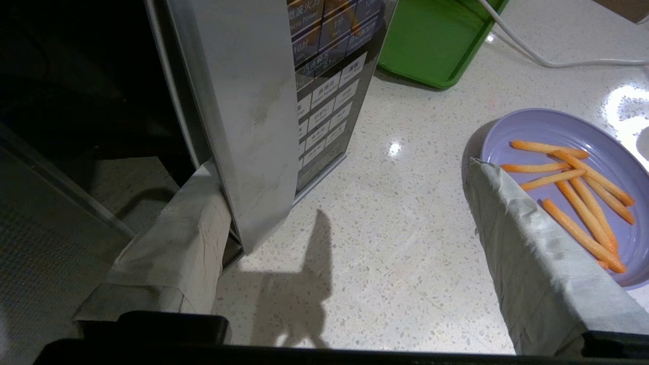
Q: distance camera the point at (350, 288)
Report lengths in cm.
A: 27.3 cm
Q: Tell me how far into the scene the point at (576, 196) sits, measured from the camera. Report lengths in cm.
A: 32.3 cm
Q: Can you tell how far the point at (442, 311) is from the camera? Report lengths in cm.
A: 27.4 cm
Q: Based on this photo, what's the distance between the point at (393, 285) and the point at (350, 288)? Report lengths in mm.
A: 38 mm
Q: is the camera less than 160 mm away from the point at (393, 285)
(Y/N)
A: N
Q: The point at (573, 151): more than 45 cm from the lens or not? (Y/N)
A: N
